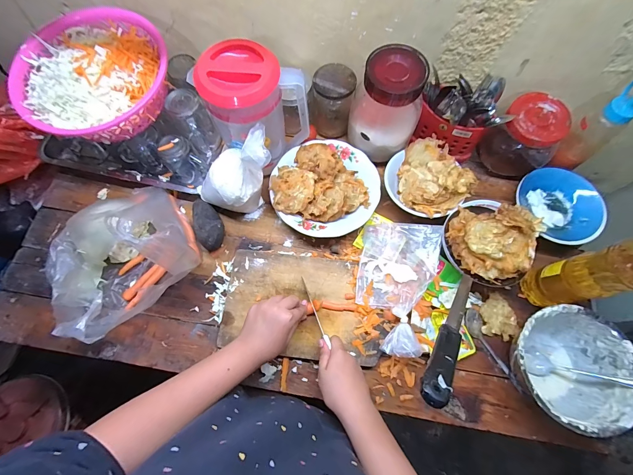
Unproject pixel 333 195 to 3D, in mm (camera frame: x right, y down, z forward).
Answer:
(32, -79, 572)

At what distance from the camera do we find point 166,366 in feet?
1.717

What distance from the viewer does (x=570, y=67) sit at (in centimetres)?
52.4

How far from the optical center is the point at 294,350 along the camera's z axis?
0.516m

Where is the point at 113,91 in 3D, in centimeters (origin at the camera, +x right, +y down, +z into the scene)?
(-35.3, -25.3, 53.0)

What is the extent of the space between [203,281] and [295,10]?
506mm

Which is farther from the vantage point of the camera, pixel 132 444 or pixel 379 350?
pixel 379 350

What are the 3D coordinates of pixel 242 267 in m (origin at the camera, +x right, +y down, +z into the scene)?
(-0.138, 0.056, 0.574)

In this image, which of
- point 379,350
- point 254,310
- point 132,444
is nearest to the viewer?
point 132,444

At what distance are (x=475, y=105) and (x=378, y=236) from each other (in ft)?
0.963

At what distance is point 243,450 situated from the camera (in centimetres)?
28.1

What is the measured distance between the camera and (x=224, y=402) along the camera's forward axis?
0.390 m

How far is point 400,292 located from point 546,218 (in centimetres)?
32.1

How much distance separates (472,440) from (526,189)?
3.516 feet

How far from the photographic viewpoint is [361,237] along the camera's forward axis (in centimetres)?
60.1

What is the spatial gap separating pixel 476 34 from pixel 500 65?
3.04 inches

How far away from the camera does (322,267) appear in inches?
22.60

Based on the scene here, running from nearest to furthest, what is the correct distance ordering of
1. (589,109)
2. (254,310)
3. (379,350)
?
(254,310)
(379,350)
(589,109)

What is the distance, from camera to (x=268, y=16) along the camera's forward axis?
0.542m

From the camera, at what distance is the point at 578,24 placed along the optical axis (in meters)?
0.457

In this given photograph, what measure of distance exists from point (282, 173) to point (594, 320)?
574 millimetres

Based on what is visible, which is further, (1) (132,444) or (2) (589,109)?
(2) (589,109)

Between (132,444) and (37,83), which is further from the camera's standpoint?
(37,83)
